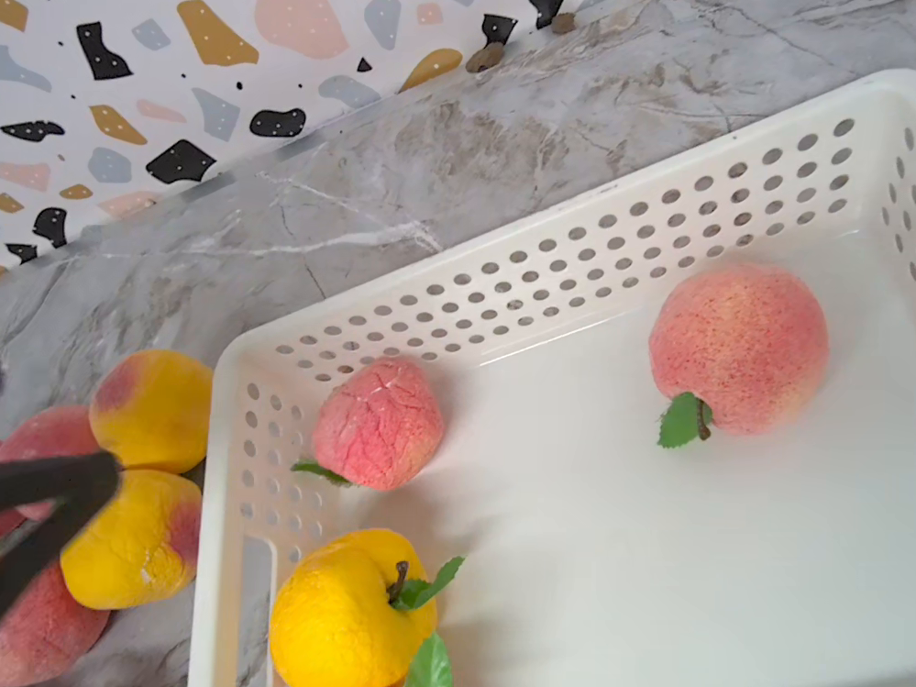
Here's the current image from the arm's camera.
- Does a rightward nudge carry the pink peach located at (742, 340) toward the centre or away from the centre of the image?
1) toward the centre 2) away from the centre
- 2
- To set a cup down right next to the pink peach, which side of the image should it go on, right or left?
1) right 2) left
- 1
